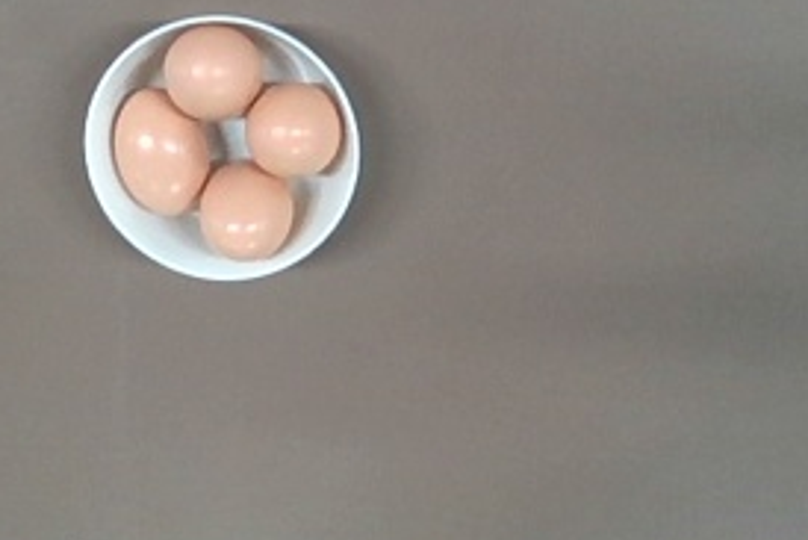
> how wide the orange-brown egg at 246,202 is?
That'd be about 4.0 centimetres.
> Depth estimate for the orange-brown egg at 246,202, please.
49.6 centimetres.
